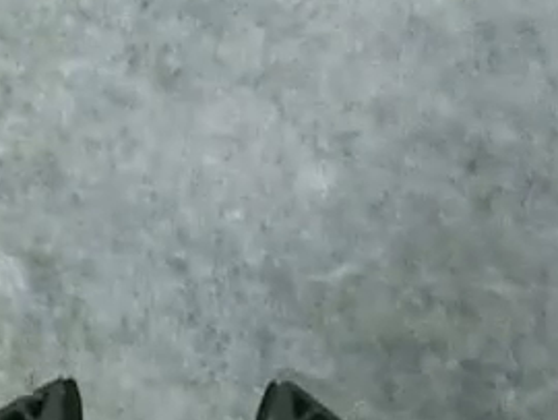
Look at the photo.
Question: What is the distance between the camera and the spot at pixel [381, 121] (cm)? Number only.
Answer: 28.3

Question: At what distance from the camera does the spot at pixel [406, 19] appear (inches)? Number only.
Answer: 11.5

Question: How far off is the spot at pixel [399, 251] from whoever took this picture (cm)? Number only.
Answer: 27.5

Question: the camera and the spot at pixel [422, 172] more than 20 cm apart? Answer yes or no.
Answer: Yes.

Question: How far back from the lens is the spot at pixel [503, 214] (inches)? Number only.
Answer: 11.2

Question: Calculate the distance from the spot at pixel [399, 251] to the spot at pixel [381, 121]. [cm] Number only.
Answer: 3.9

